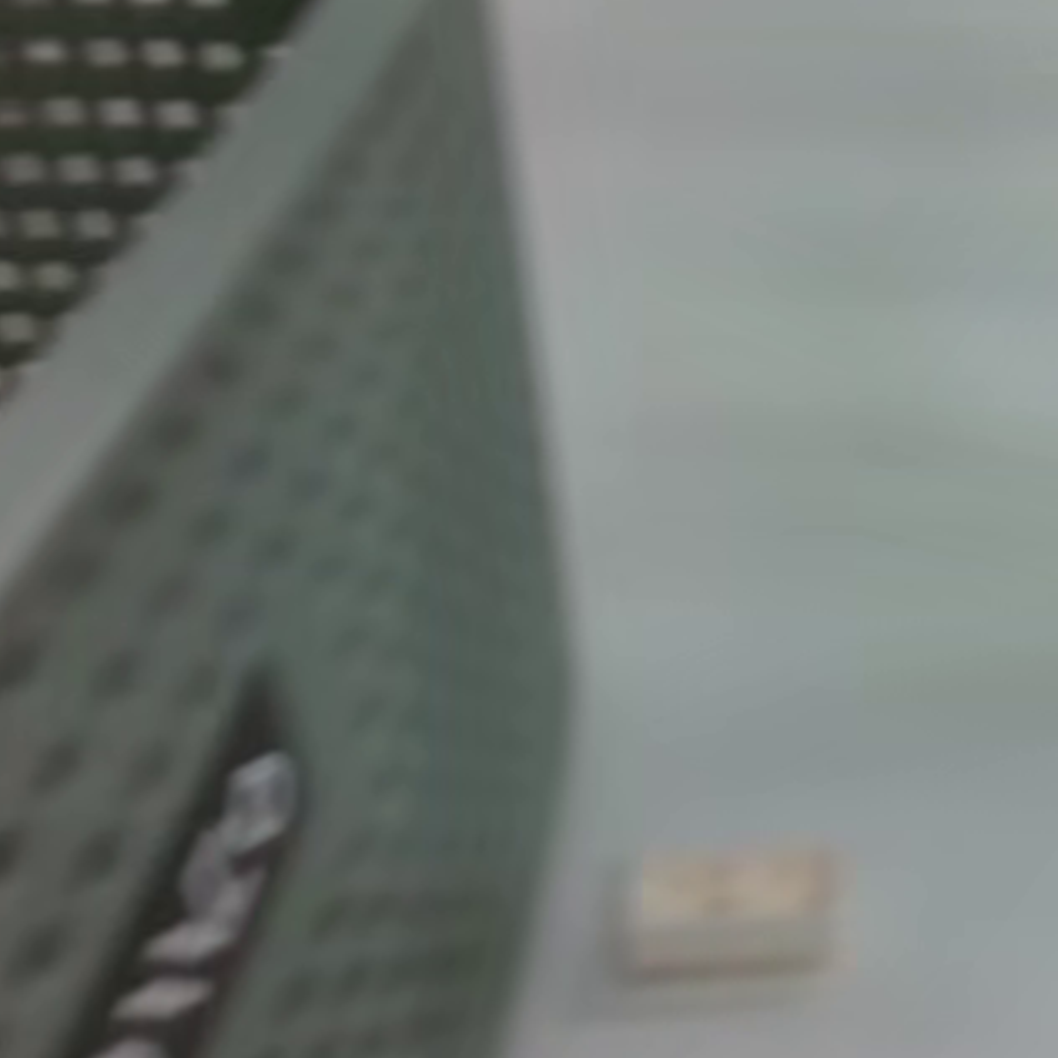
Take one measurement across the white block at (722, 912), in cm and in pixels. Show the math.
True size ≈ 1.8 cm
Endpoints: (719, 852), (727, 976)
Size in the image = sqrt((727 - 719)^2 + (976 - 852)^2) = 124 px
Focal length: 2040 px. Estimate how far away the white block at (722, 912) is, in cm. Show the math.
Distance = focal length * true size / size in the image = 2040 * 1.8 / 124 = 29.6 cm
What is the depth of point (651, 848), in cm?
32.8
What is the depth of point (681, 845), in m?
0.33
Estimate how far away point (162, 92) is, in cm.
32.9
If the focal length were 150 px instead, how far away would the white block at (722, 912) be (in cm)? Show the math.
Distance = focal length * true size / size in the image = 150 * 1.8 / 124 = 2.2 cm
